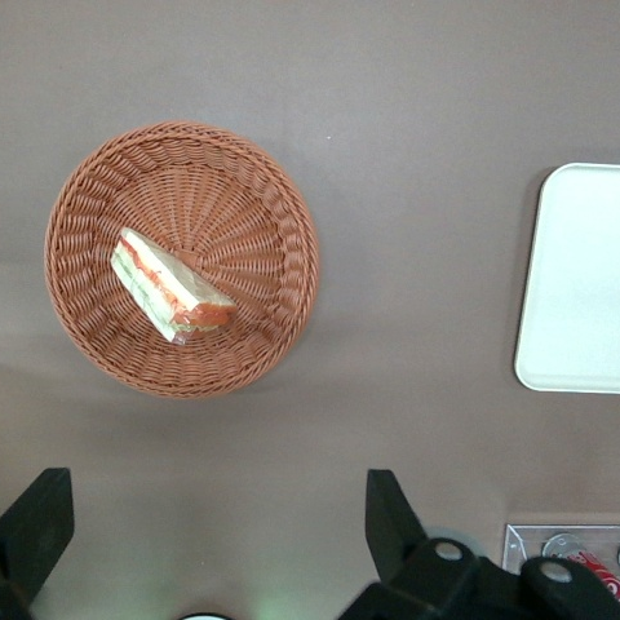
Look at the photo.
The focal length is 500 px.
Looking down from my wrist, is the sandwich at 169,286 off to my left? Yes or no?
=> yes
